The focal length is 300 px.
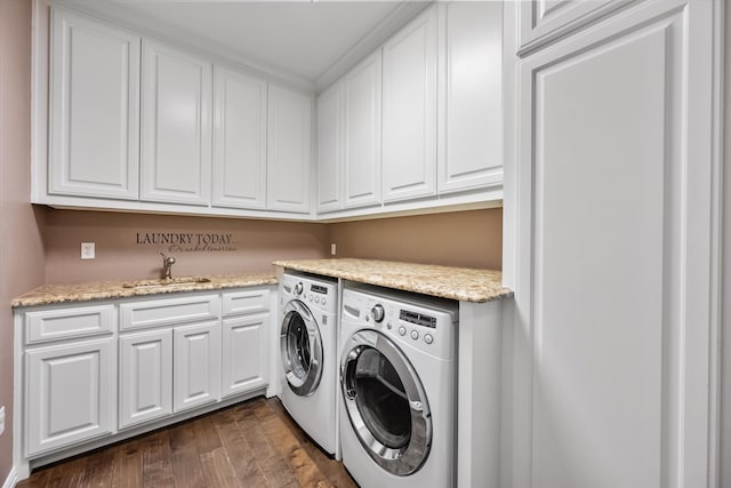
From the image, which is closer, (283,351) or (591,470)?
(591,470)

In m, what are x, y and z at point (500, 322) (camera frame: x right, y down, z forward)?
(0.48, 0.28, 1.06)

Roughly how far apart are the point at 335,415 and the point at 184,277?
1.59m

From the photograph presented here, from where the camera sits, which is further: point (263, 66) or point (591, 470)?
point (263, 66)

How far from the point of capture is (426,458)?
41.4 inches

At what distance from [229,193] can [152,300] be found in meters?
0.90

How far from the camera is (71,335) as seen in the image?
154 cm

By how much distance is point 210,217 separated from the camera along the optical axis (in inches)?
96.6

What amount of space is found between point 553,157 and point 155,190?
7.37 ft

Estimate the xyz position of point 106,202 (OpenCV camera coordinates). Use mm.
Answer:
(-1595, -253, 1839)

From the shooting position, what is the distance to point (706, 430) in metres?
0.67

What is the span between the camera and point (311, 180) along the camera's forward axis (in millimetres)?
2680

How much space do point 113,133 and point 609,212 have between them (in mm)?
2512

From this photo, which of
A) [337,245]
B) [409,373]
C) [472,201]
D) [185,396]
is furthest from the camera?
[337,245]

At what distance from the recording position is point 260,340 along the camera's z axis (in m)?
2.15

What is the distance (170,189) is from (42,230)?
2.42ft

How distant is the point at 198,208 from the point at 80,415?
1326 millimetres

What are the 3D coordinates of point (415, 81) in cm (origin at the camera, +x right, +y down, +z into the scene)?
(29, -95, 174)

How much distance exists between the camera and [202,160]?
2146 millimetres

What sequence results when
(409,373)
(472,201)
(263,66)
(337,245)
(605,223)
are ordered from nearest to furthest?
(605,223)
(409,373)
(472,201)
(263,66)
(337,245)

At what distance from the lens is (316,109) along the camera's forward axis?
2680 millimetres

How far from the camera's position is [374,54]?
6.64 ft
